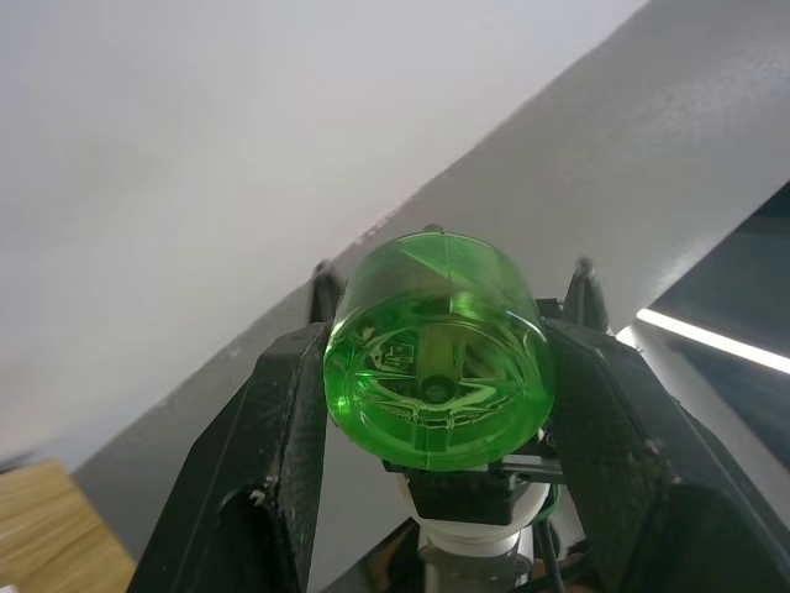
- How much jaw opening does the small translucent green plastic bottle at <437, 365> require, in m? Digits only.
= 0.04
